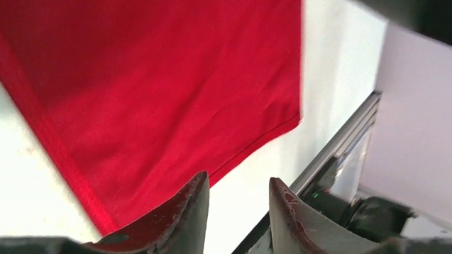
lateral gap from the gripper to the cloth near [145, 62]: 5.4 centimeters to the left.
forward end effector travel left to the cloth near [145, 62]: 6.9 centimeters.
